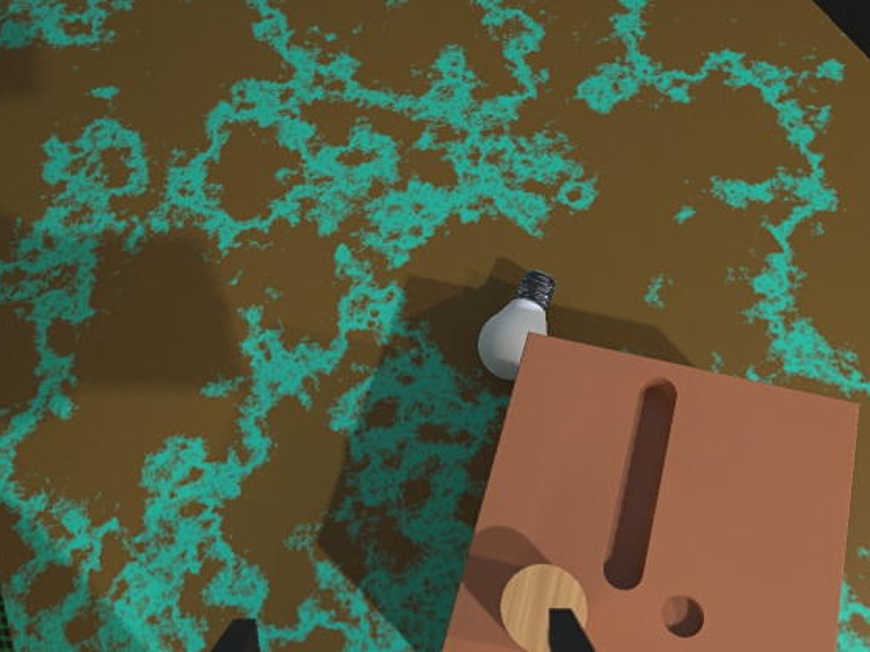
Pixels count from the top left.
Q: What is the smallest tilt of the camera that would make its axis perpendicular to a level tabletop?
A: About 27°.
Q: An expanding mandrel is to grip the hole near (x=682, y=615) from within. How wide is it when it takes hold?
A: About 13 mm.
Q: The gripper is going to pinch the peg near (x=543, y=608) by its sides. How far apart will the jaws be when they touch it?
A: About 26 mm.
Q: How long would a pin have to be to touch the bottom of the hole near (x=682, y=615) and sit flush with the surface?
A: About 5 mm.
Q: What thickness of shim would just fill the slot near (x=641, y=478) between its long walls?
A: About 13 mm.
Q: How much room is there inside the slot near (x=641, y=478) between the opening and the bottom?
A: About 11 mm.
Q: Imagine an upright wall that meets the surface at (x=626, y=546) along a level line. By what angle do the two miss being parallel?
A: About 90°.
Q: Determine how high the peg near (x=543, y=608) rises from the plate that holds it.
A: About 18 mm.
